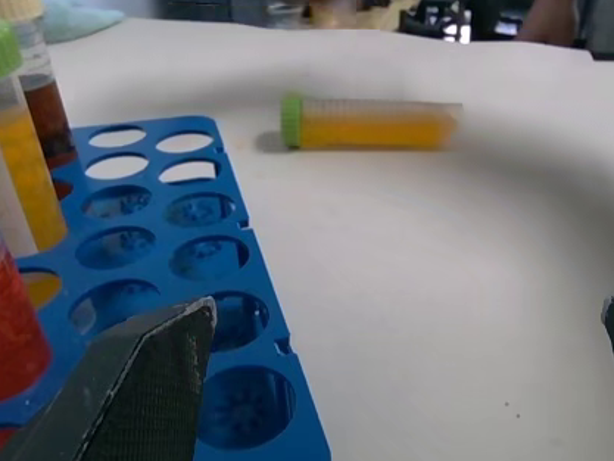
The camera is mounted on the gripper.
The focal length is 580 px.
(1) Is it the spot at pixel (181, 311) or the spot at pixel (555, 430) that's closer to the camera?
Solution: The spot at pixel (181, 311)
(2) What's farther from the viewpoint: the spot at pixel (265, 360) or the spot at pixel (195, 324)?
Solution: The spot at pixel (265, 360)
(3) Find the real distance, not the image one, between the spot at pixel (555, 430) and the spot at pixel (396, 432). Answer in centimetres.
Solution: 5.4 cm
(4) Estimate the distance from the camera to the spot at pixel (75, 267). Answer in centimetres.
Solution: 21.3 cm
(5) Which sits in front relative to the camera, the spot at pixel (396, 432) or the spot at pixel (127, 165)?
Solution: The spot at pixel (396, 432)
